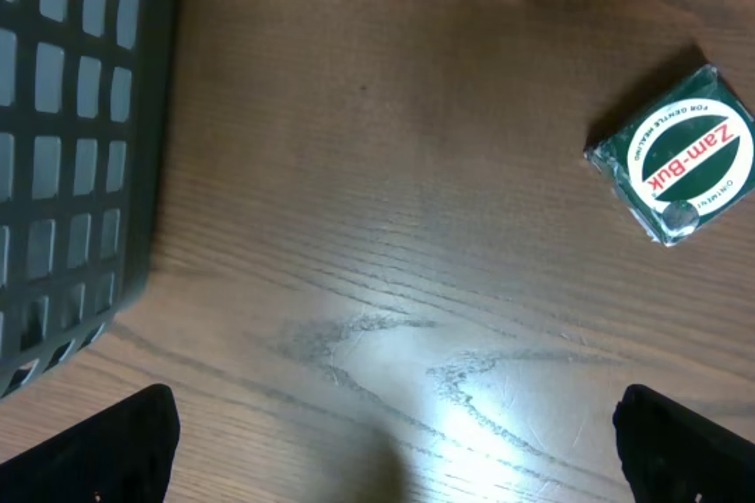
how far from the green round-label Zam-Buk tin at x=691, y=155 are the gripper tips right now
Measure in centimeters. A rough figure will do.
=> 20 cm
